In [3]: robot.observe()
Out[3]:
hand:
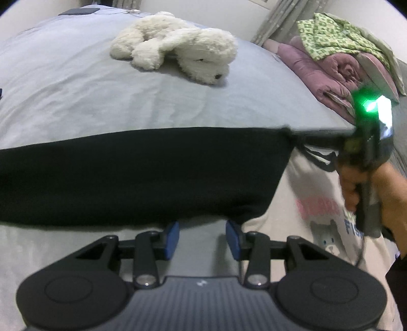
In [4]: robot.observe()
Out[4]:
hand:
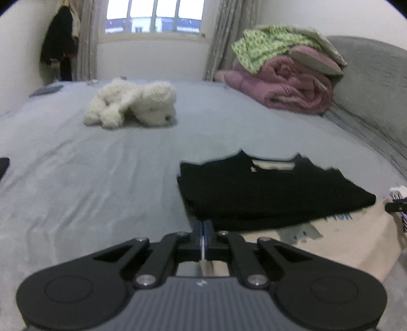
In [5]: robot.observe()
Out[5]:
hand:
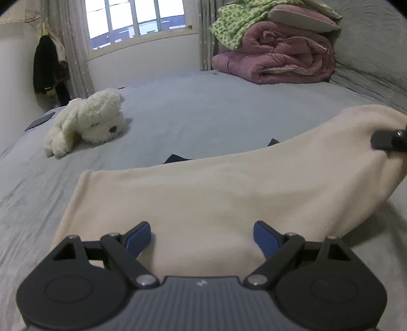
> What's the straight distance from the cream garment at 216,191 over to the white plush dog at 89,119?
roughly 13.7 inches
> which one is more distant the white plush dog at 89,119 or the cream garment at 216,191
the white plush dog
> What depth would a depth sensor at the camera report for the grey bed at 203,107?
roughly 19.3 inches
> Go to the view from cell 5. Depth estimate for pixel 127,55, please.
roughly 73.5 inches
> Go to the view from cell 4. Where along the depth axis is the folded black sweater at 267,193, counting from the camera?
roughly 10.7 inches
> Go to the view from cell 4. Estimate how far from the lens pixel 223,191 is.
roughly 10.3 inches
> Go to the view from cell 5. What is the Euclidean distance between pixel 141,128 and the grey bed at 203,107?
roughly 7.1 inches
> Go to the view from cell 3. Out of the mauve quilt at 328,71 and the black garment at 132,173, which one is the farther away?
the mauve quilt
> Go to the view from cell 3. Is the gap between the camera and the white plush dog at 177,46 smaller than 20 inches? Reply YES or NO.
YES
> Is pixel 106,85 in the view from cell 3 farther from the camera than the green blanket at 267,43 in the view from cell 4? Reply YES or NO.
NO
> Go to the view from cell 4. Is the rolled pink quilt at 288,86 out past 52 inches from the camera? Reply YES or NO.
NO
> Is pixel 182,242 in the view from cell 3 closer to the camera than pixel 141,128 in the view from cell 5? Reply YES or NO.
YES
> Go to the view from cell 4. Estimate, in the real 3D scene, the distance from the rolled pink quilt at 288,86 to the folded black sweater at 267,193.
roughly 33.1 inches
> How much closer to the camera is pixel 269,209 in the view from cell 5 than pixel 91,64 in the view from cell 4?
61.6 inches
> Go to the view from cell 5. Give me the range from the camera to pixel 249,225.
roughly 5.6 inches
